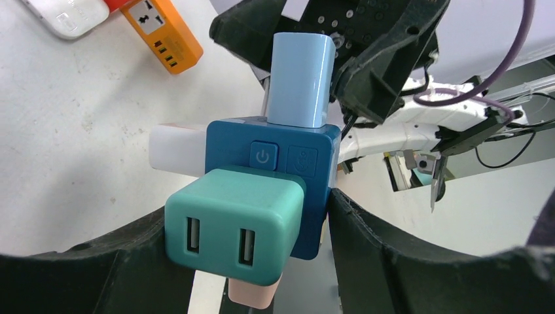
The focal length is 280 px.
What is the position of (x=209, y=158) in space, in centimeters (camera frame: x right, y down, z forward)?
(-3.1, -0.1, 13.4)

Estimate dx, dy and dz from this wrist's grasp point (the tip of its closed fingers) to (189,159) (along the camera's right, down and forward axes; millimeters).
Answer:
(-42, -18, 6)

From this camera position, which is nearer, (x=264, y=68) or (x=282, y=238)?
(x=282, y=238)

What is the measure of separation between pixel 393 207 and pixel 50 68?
2.757m

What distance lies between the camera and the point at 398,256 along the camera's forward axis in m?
0.061

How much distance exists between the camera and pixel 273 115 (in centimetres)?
13.5

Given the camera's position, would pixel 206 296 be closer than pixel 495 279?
No

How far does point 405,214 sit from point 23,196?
9.041 ft

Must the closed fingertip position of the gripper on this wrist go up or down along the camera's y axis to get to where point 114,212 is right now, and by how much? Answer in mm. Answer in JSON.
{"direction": "down", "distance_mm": 33}

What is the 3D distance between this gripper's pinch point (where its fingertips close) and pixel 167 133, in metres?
0.065

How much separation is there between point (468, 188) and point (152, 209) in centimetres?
292.5

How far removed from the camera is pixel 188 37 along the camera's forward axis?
380 millimetres

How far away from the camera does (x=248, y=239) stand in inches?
3.42

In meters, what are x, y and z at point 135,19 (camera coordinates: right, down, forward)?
(-0.177, -0.177, 0.353)

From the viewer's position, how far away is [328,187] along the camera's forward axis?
123 millimetres

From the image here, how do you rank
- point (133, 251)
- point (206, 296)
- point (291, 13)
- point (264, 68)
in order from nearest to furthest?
point (133, 251), point (264, 68), point (206, 296), point (291, 13)

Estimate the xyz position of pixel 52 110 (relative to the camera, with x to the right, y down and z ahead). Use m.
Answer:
(-0.195, -0.043, 0.243)

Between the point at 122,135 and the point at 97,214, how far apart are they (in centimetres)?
8.9

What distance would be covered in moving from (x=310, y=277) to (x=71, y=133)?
0.576 m

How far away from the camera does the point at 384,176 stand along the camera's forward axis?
111.93 inches

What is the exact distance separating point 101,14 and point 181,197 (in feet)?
0.927

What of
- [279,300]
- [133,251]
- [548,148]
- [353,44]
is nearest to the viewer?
[133,251]

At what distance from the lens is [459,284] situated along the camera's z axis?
1.74 inches

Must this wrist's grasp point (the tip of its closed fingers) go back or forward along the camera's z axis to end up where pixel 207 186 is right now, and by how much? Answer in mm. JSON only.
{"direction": "back", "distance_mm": 50}

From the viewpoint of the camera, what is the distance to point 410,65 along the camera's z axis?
20.5 centimetres

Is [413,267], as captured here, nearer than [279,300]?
Yes

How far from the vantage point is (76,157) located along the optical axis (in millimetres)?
251
